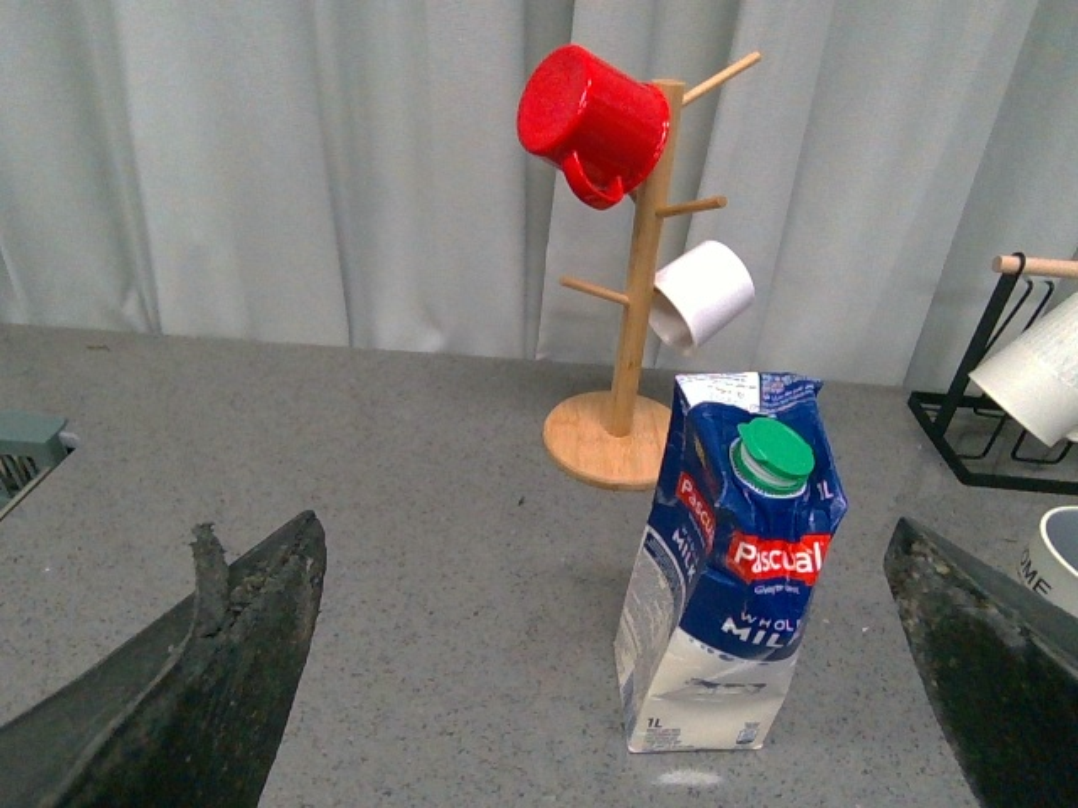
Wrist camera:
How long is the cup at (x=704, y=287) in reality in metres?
0.091 meters.
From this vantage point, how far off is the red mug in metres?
0.385 meters.
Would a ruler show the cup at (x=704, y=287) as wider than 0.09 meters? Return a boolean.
False
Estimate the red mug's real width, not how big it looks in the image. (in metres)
0.092 meters.
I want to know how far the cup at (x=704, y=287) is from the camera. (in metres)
0.507 meters.
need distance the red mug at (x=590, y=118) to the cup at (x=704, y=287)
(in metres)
0.172 meters.
